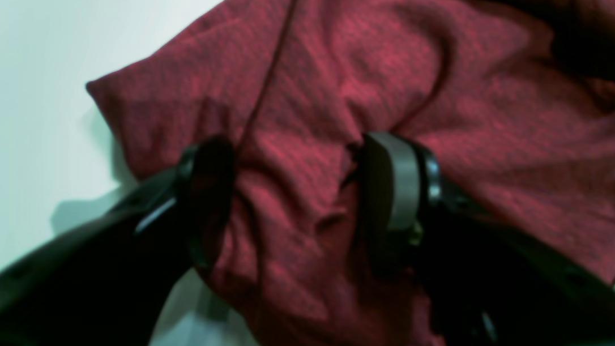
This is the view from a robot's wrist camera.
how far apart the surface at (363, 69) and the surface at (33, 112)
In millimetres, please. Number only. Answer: 124
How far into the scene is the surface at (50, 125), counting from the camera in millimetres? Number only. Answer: 115
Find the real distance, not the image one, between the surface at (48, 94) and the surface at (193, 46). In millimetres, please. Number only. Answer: 63
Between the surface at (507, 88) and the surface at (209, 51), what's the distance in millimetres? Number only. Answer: 108
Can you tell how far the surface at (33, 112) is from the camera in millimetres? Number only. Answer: 115
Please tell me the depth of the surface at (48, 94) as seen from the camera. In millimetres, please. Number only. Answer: 115
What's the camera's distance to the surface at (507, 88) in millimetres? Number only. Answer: 114
